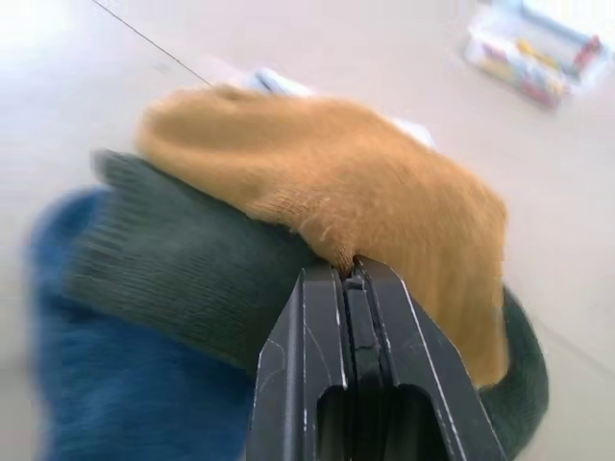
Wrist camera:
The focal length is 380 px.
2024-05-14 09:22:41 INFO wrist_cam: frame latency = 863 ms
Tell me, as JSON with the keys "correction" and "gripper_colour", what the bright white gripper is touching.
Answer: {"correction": "The gripper is not bright white; it is dark, and it is touching the mustard-yellow fabric.", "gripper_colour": "black or dark grey"}
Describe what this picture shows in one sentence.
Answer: A dark gripper reaches into a small pile of mustard-yellow, dark green and blue fabric items on a pale surface, with a blurry clear container of colourful things in the background.
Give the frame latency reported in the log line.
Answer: 863 ms
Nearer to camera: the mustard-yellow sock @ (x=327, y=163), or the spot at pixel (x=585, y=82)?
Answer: The mustard-yellow sock @ (x=327, y=163).
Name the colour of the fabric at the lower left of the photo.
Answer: Blue
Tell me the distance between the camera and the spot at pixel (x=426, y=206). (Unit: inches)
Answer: 4.3 inches.
